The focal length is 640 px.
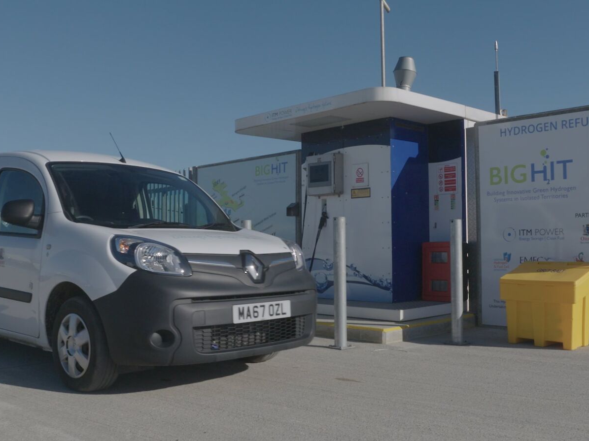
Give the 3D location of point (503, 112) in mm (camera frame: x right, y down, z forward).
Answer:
(3636, -1883, 11100)

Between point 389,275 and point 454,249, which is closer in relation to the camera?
point 454,249

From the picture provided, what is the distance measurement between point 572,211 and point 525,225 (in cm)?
64

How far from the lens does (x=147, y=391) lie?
16.1 ft

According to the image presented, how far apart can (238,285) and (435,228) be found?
18.0 ft

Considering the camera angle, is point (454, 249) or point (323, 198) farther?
point (323, 198)

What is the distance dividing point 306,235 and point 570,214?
4.14 metres

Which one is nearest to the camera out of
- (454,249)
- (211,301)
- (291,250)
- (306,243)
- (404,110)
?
(211,301)

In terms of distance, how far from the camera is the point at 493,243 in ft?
28.1

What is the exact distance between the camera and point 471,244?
29.1 ft

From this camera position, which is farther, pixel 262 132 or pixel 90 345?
pixel 262 132

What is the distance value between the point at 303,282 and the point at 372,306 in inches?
139

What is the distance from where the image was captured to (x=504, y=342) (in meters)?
7.37

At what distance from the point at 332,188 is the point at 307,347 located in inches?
132

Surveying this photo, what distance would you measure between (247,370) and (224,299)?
4.09 feet

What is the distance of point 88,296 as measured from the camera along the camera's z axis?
462 centimetres

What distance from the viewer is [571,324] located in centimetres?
677

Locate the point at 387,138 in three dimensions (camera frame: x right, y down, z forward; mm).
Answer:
(1324, -1173, 9171)

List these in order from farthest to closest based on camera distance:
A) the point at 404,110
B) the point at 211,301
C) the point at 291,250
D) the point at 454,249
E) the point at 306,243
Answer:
the point at 306,243 → the point at 404,110 → the point at 454,249 → the point at 291,250 → the point at 211,301

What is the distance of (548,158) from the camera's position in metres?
8.03

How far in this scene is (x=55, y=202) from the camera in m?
5.14

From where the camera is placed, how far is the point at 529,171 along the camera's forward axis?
8228mm

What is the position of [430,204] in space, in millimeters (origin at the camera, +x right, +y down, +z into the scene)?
(2037, -241, 9623)
